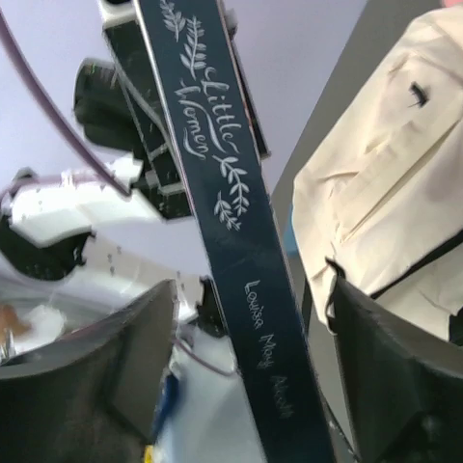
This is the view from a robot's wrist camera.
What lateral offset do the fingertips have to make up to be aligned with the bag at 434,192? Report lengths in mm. right 145
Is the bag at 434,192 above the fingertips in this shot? yes
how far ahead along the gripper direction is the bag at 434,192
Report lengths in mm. 146
